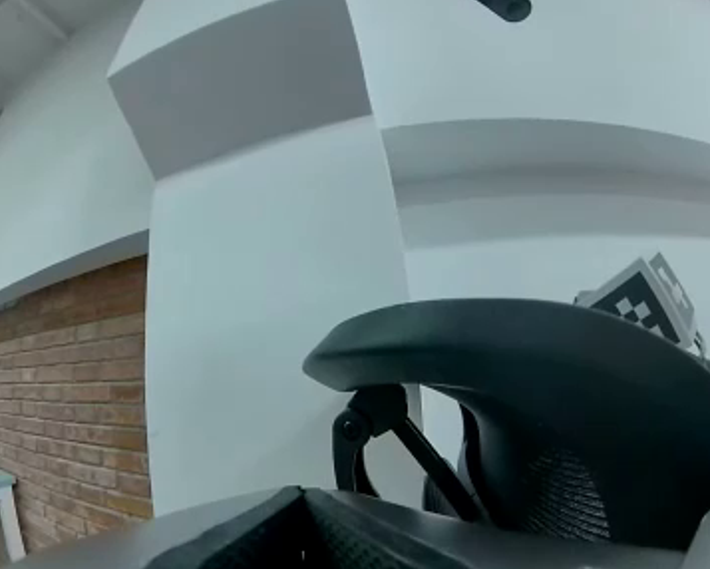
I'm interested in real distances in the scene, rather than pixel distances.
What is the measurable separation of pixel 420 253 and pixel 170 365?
18.97 inches

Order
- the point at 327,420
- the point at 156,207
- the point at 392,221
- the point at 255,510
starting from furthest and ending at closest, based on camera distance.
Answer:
the point at 156,207
the point at 392,221
the point at 327,420
the point at 255,510

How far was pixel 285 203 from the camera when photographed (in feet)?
1.397

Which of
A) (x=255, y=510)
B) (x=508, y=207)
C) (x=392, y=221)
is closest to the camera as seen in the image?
(x=255, y=510)

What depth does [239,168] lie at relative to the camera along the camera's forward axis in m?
0.457

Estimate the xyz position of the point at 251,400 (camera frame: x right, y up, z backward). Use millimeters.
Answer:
(-131, -149, -347)

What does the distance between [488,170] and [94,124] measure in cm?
106.7

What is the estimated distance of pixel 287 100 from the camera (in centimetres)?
43.5

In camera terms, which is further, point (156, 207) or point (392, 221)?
point (156, 207)

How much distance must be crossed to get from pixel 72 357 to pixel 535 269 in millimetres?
1166

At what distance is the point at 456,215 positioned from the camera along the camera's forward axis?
1.968 ft

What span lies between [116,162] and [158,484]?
0.744 metres

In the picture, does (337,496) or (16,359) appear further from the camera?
(16,359)

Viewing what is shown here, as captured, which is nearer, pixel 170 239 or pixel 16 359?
pixel 170 239

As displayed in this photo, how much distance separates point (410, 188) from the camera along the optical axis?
0.625 metres

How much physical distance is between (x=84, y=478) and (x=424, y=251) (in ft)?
3.447

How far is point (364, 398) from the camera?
6.91 inches

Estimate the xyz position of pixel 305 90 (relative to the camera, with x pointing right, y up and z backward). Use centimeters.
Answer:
(-6.4, 30.0, -42.9)

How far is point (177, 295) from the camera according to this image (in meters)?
0.405

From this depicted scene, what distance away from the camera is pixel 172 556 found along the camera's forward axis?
4.2 cm

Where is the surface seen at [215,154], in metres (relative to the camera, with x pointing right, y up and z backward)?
(-0.228, 0.233, -0.470)

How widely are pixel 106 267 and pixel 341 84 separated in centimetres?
74.0

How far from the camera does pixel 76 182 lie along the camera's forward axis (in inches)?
23.68
